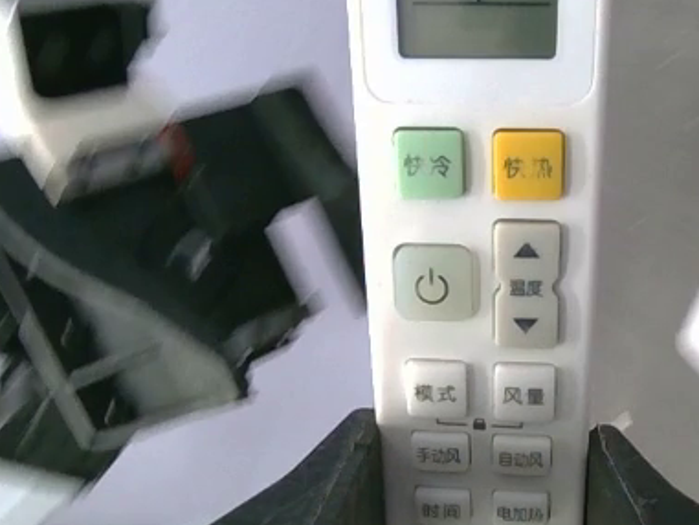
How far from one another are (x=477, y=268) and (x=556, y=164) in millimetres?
19

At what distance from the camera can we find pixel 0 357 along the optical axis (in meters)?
0.393

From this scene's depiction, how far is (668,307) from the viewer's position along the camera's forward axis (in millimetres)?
445

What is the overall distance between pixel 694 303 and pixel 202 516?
25.86 inches

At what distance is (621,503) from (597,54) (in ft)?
0.187

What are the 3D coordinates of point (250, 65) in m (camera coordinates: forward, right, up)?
(0.751, -0.082, 0.173)

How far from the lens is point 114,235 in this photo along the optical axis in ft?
1.000

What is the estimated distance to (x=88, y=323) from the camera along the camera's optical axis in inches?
10.92

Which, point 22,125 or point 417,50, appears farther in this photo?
point 22,125

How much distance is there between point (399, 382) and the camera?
121 mm

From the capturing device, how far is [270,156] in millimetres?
331

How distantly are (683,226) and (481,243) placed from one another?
0.376 meters

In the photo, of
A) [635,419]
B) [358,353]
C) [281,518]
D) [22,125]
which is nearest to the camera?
[281,518]

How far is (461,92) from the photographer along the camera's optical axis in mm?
106

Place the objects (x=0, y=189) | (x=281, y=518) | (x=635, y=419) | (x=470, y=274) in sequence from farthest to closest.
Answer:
(x=635, y=419) > (x=0, y=189) > (x=470, y=274) > (x=281, y=518)

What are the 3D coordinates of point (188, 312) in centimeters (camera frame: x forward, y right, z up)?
(24.1, -4.5, -1.5)

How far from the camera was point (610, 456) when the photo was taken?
0.353 feet

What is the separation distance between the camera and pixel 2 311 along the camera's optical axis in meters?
0.371

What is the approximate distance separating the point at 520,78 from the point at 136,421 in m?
0.206

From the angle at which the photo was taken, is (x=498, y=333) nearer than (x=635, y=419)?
Yes

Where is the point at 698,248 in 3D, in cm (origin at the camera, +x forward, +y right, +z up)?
(42.6, 19.8, 0.9)

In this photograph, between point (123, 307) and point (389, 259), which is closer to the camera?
point (389, 259)

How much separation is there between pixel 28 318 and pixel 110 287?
47 millimetres
